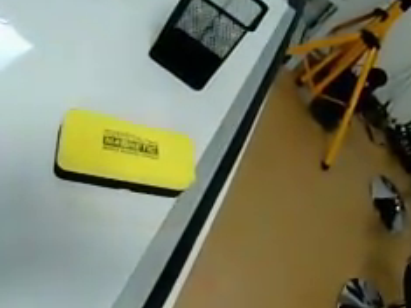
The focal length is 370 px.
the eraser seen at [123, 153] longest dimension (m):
0.109
